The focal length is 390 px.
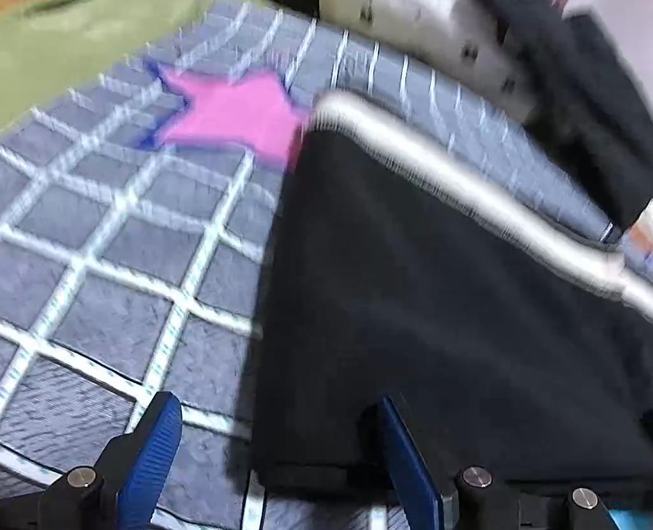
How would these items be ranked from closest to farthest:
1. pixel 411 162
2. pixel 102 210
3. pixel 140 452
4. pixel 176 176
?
pixel 140 452 → pixel 102 210 → pixel 176 176 → pixel 411 162

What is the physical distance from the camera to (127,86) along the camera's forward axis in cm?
22.1

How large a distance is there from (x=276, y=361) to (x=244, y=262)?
2.03 inches

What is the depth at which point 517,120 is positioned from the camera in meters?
0.574

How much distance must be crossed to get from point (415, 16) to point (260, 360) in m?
0.569

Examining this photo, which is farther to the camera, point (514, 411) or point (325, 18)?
point (325, 18)

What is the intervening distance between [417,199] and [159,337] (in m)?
0.158

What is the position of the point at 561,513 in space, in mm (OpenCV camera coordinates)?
(54, 52, 62)

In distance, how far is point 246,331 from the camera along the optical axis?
135 mm

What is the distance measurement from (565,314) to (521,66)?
50.0 centimetres

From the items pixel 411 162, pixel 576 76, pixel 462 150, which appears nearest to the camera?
pixel 411 162

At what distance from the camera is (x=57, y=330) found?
0.332 ft

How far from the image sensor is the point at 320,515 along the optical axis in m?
0.100

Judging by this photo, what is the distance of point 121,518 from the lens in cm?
5.6

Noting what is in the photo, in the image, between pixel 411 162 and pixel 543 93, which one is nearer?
pixel 411 162

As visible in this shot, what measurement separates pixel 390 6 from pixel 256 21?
0.228 meters

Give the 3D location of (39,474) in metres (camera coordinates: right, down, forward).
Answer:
(-0.073, 0.054, 0.071)

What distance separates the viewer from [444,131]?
0.395m

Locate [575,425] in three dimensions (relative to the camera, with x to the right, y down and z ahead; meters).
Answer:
(0.128, 0.075, 0.156)

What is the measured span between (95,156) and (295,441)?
158 mm

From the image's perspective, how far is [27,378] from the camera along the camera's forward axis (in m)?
0.086

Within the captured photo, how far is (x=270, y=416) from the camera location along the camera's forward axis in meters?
0.107

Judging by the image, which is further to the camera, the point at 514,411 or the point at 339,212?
the point at 339,212
